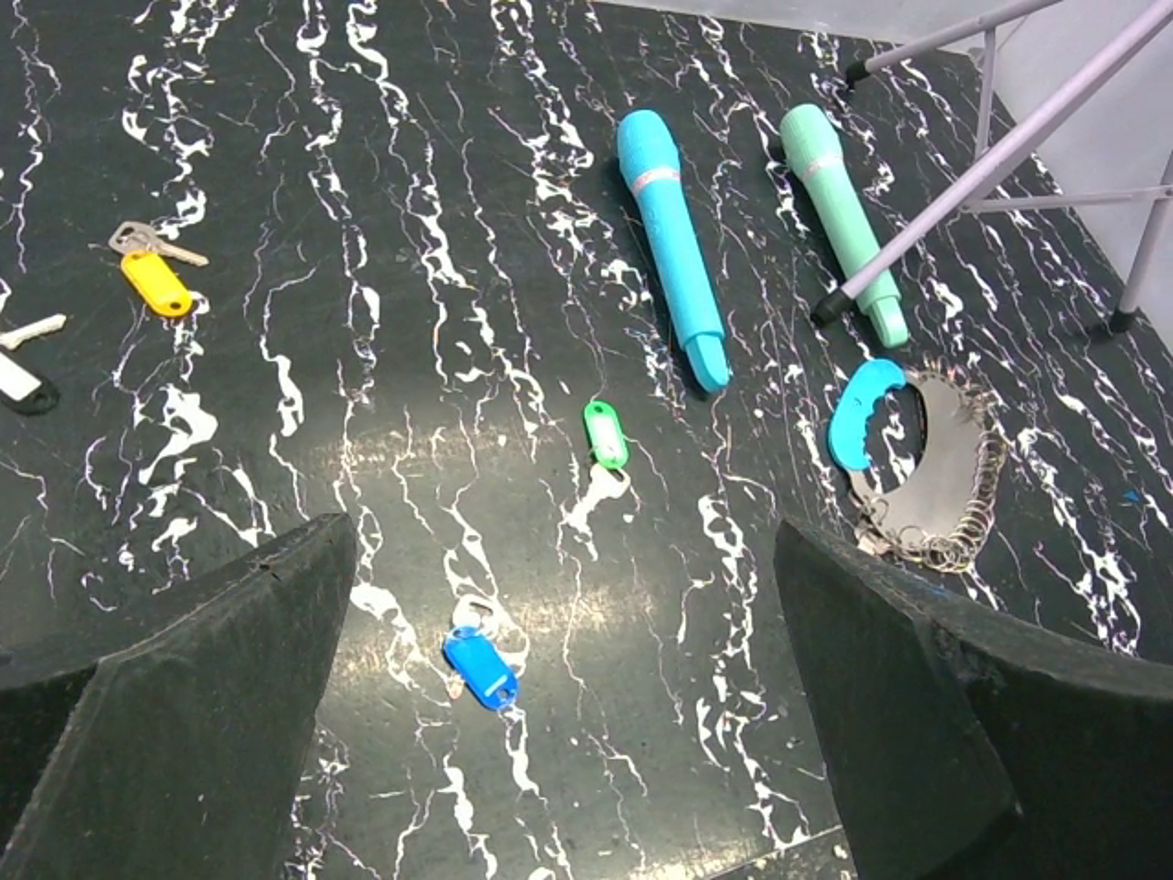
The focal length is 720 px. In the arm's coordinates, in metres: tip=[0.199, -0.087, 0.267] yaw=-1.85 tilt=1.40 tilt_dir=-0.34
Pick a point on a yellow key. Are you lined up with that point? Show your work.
Yellow key: at (143, 266)
Where the gripper would land if it went straight down: (412, 715)
Error right in the picture ≈ -0.182 m
Error up in the picture ≈ 0.235 m
Picture right, in the arm's axes = (cos(yaw), sin(yaw)) = (cos(-1.85), sin(-1.85)) = (-0.276, -0.961)
Picture up, in the arm's axes = (-sin(yaw), cos(yaw)) = (0.961, -0.276)
Move = error right × picture right + error up × picture up = -0.182 × (-0.276, -0.961) + 0.235 × (0.961, -0.276) = (0.276, 0.110) m
Goal = tip + move = (0.199, -0.087) + (0.276, 0.110) = (0.475, 0.023) m
Distance to move = √(0.276² + 0.110²) = 0.297 m
Lined up (within 0.02 m)? 0.297 ≥ 0.02, so no
